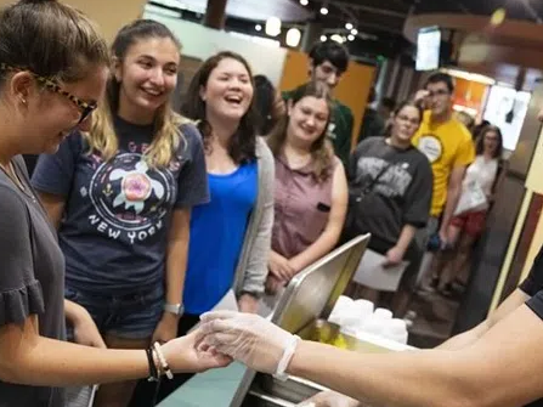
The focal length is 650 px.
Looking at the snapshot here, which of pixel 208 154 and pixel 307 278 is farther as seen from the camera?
pixel 208 154

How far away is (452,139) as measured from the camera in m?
5.09

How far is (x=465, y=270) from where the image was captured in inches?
277

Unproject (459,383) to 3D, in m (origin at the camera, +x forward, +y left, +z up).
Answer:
(1.09, -0.32, -0.31)

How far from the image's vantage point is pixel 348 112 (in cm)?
374

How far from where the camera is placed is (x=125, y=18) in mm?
5601

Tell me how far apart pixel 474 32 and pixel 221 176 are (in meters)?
8.74

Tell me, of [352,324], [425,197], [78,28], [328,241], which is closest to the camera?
[78,28]

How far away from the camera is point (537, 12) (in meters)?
8.51

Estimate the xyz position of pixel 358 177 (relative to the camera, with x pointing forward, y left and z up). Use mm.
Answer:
(3819, -516, 149)

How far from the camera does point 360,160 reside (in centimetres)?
387

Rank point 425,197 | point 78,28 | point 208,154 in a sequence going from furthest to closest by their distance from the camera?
1. point 425,197
2. point 208,154
3. point 78,28

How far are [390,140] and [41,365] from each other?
3.08m

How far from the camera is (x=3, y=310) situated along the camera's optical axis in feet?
3.40

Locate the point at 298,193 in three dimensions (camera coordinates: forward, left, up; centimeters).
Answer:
(291, -12, 4)

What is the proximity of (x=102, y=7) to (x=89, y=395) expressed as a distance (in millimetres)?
4559

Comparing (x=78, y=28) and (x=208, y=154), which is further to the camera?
(x=208, y=154)

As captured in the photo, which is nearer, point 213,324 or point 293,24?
point 213,324

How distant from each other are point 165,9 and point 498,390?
15.7 meters

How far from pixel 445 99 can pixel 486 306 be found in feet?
6.65

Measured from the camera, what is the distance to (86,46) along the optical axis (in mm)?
1180

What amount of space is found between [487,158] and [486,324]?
508 centimetres

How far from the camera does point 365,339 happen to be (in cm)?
193
